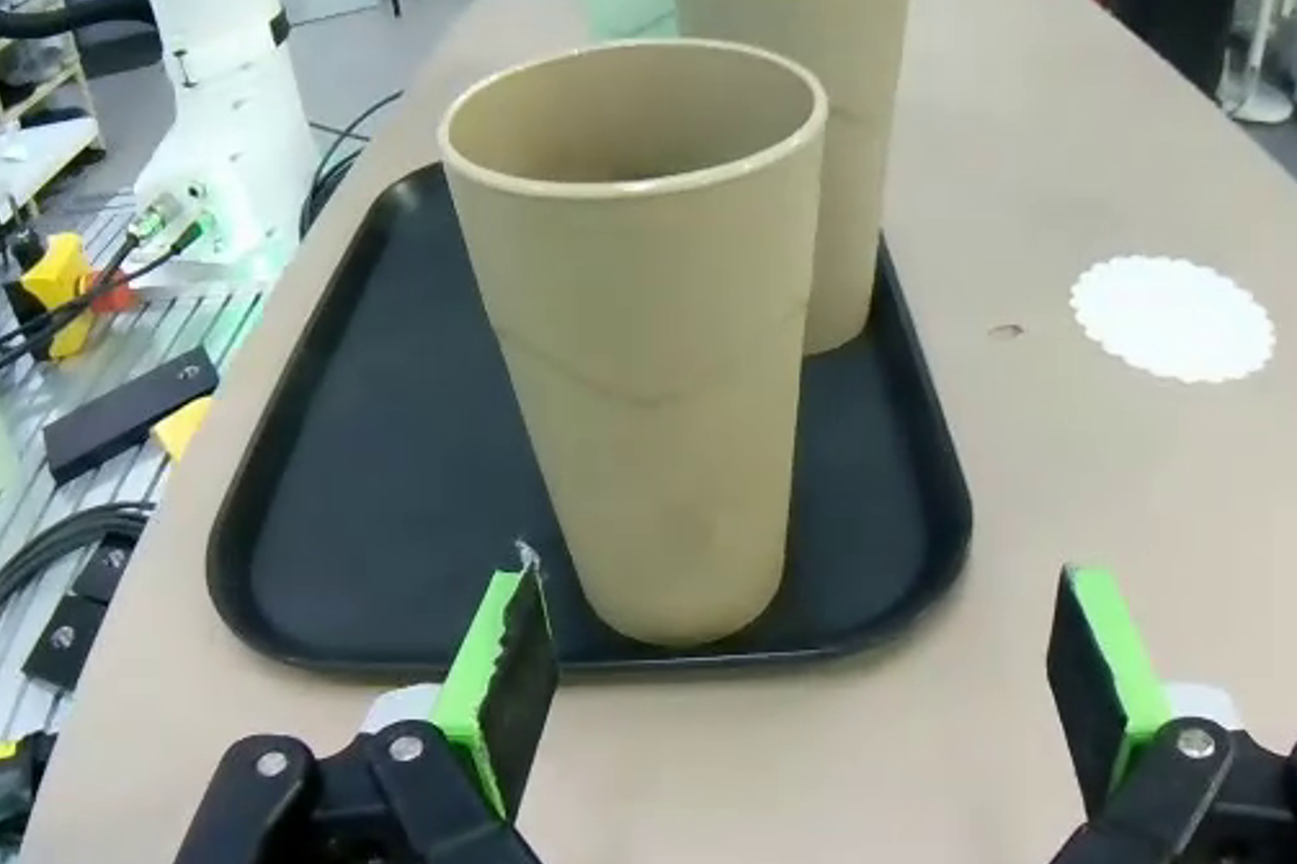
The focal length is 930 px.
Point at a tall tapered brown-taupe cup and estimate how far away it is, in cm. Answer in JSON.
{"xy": [684, 326], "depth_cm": 19.0}
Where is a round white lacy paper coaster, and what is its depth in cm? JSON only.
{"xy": [1171, 318], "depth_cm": 40.3}
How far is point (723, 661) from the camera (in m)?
0.252
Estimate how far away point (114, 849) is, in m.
0.196
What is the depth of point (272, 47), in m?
0.672
